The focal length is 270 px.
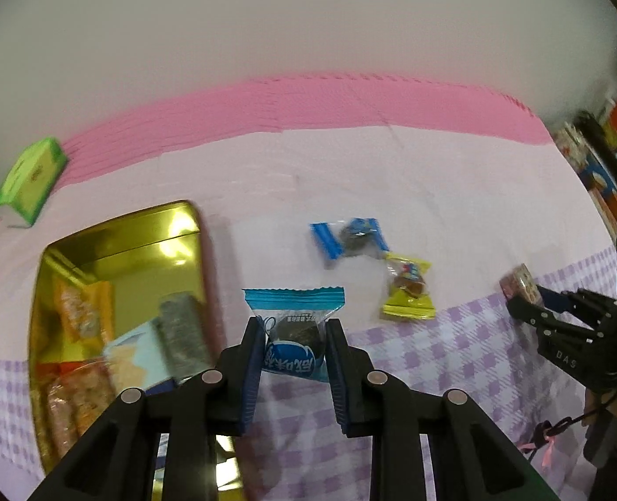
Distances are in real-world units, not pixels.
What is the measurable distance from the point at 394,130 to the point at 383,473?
1.229ft

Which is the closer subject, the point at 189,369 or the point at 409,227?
the point at 189,369

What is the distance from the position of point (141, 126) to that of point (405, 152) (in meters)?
0.386

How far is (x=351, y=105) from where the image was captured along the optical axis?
35.7 centimetres

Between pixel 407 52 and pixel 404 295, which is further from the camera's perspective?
pixel 407 52

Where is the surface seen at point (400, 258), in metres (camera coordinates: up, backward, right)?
(-0.007, -0.235, 0.083)

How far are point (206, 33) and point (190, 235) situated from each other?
31.8 centimetres

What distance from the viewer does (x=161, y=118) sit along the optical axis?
1.109ft

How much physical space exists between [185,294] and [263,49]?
38.4 centimetres

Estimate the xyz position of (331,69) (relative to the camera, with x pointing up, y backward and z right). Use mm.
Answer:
(311, -391, 43)

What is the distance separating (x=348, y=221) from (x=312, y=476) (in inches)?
8.68

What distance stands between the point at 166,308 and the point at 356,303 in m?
0.145

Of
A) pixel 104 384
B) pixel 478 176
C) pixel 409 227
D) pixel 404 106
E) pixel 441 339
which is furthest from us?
pixel 404 106

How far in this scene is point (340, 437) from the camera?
0.161 metres

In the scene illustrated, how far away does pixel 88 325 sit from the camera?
0.167 metres

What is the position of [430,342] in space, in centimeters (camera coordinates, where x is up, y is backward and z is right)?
(-7.5, -19.9, 10.1)

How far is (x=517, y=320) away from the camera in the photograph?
0.681ft

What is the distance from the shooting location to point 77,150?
31.4cm

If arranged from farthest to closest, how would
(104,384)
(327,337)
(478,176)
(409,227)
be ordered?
1. (478,176)
2. (409,227)
3. (104,384)
4. (327,337)

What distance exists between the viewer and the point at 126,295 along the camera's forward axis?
206 millimetres

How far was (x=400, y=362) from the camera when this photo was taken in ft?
0.627

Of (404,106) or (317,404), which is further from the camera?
(404,106)

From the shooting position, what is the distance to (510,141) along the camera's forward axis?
1.202ft
